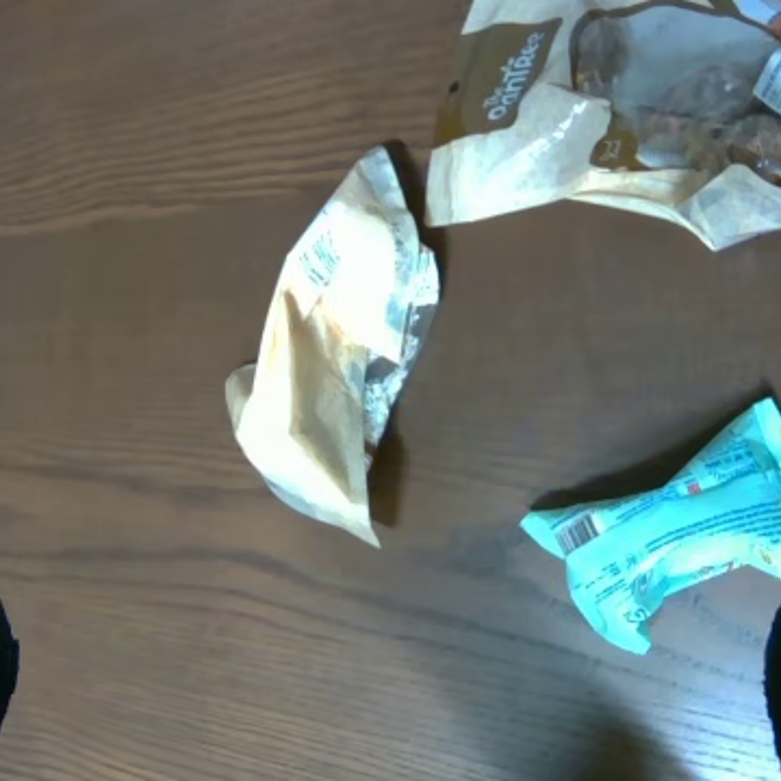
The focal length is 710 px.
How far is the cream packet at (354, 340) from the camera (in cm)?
40.6
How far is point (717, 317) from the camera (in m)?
0.338
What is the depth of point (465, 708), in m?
0.389
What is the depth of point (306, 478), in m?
0.376
